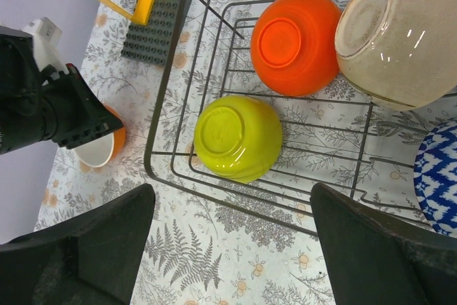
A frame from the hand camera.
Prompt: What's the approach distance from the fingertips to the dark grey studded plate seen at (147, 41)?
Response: 0.387 metres

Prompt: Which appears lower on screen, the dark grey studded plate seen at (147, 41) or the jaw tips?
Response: the jaw tips

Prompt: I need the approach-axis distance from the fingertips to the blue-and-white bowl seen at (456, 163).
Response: 0.033 metres

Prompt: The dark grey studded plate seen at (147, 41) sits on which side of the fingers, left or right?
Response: left

